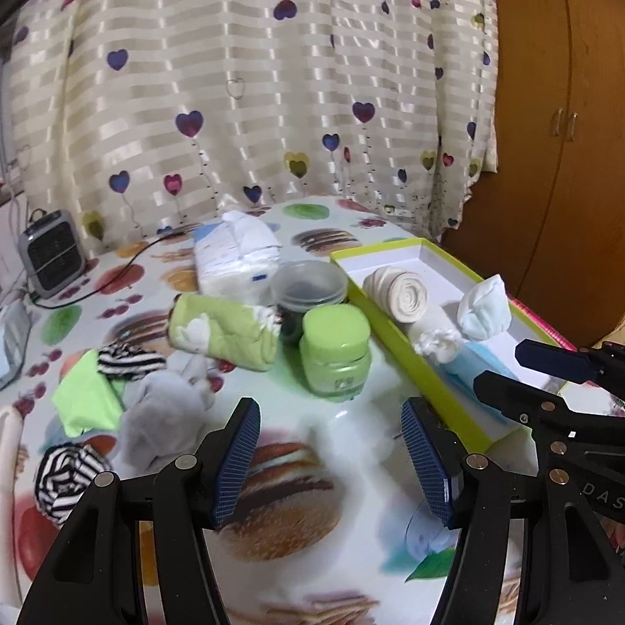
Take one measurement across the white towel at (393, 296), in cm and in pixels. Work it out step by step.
Actual size ≈ 4.5 cm
Edges: (381, 309), (417, 274)
Size in pixels = √((417 − 381)² + (309 − 274)²) = 50 px
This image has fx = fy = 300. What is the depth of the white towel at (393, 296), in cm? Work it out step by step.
Depth = focal length × actual size ÷ size in pixels = 300 × 4.5 ÷ 50 = 27.0 cm
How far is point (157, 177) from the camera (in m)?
0.48
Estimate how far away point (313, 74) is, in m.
0.49
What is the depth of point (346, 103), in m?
0.62
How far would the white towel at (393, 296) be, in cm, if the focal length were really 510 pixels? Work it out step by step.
Depth = focal length × actual size ÷ size in pixels = 510 × 4.5 ÷ 50 = 45.9 cm
